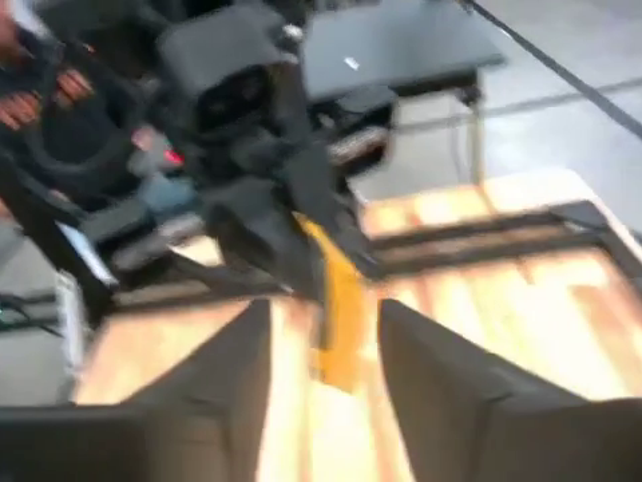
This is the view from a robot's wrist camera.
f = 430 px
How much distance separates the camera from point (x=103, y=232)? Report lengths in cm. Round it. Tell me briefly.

In camera coordinates, point (x=103, y=232) has a depth of 19 cm.

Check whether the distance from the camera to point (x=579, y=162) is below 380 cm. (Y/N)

Y.

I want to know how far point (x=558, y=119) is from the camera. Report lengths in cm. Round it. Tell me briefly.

The camera is separated from point (x=558, y=119) by 246 cm.

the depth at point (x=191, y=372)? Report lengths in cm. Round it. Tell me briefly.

Point (x=191, y=372) sits 6 cm from the camera.

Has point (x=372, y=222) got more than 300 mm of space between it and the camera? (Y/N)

Y.

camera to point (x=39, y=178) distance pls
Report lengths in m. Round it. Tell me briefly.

Point (x=39, y=178) is at a depth of 0.53 m.

